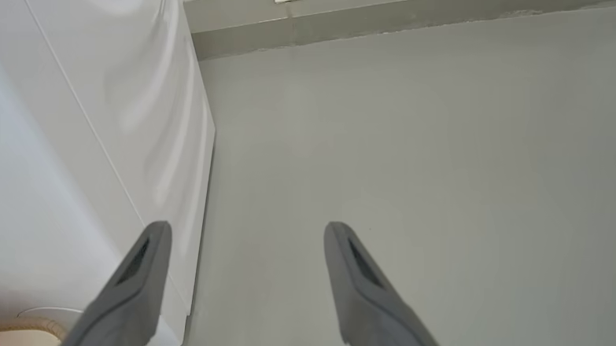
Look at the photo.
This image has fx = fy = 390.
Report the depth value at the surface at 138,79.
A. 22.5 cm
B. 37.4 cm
B
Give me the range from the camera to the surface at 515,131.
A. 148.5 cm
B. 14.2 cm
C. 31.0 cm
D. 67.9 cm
D
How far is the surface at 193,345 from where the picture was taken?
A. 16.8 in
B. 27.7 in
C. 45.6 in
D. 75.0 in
A
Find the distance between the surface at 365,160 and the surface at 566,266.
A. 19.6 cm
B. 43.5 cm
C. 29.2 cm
C
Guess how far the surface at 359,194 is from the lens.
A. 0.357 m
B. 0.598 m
B
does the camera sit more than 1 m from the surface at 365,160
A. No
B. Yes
A
